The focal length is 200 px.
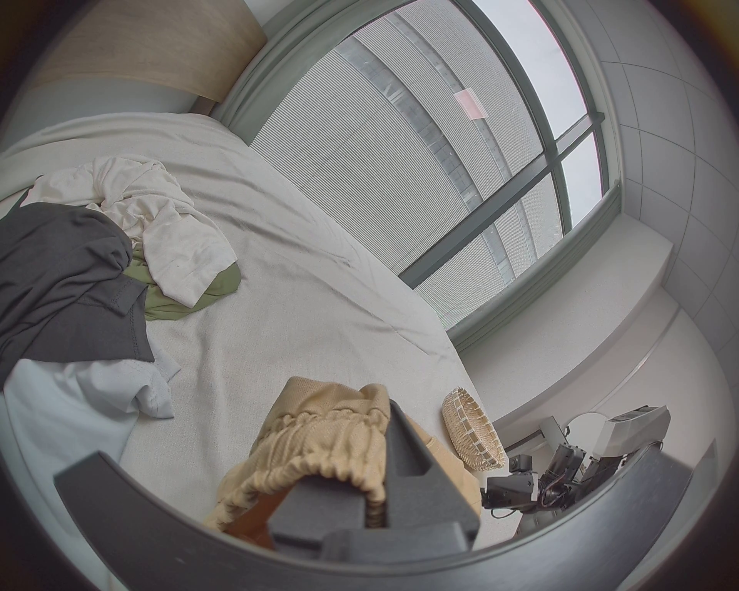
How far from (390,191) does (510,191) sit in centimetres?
89.9

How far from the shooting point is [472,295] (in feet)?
5.340

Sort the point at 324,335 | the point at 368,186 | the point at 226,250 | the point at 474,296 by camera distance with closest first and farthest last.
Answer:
the point at 226,250
the point at 324,335
the point at 368,186
the point at 474,296

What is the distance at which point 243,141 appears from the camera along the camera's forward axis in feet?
2.360

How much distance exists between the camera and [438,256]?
1.374m

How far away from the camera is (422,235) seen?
136.3cm

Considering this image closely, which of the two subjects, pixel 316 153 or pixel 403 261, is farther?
pixel 403 261

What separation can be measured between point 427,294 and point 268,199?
4.215ft

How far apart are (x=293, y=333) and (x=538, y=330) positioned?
2.123m

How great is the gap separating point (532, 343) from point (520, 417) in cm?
92.7

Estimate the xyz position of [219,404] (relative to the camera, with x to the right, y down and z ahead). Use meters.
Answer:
(-0.157, 0.115, 0.163)

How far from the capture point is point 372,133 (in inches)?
36.01

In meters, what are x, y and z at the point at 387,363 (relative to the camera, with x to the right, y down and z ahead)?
(0.046, 0.167, 0.482)

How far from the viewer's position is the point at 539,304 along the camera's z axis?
1.605 m

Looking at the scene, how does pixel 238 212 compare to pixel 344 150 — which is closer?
pixel 238 212

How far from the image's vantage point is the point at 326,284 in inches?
19.65

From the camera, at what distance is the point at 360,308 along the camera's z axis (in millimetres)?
557

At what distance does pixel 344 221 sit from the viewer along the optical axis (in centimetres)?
118.9

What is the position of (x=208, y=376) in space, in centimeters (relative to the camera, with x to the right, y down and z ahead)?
(-17.6, 8.8, 17.2)

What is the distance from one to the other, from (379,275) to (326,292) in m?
0.540

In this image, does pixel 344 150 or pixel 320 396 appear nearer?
pixel 320 396

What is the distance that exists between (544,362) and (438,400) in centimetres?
160.4

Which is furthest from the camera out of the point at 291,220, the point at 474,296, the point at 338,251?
the point at 474,296
